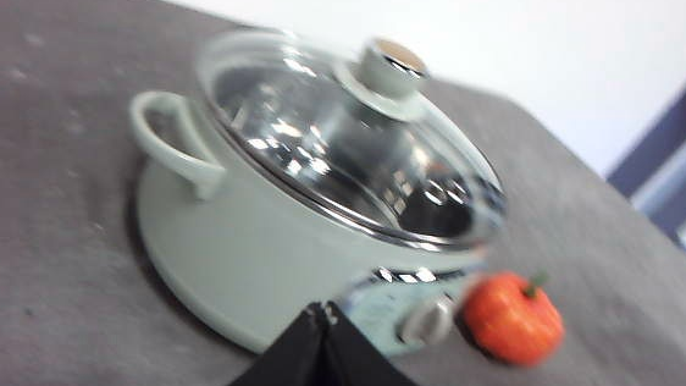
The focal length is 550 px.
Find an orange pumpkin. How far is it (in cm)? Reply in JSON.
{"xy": [512, 318], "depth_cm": 46.3}
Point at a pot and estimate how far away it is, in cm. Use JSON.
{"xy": [278, 222], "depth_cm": 29.6}
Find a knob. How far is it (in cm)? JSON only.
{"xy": [427, 324], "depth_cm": 33.6}
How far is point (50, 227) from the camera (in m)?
0.377
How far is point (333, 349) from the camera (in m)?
0.106
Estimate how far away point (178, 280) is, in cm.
34.3
